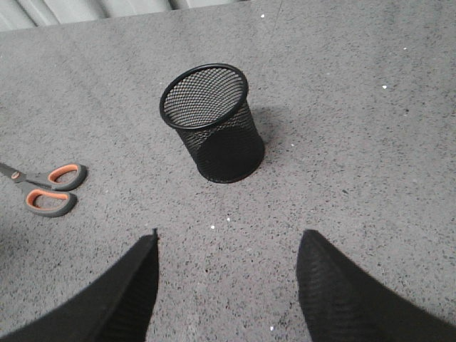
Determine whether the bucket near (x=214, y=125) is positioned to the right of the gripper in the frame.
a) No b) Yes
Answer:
a
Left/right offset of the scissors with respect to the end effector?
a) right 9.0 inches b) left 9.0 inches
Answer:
b
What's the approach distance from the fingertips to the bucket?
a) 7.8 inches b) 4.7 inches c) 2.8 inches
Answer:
a
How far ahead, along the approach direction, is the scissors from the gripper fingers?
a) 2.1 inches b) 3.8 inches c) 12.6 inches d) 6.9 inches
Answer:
c
